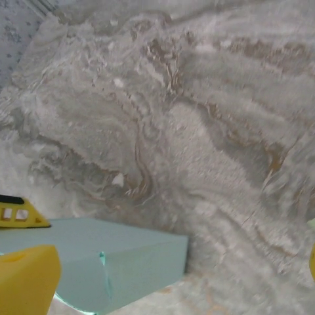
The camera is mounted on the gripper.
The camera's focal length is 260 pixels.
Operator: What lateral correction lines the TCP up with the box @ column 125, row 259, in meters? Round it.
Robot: left: 0.04 m
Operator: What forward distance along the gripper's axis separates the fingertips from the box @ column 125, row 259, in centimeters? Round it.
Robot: 6 cm
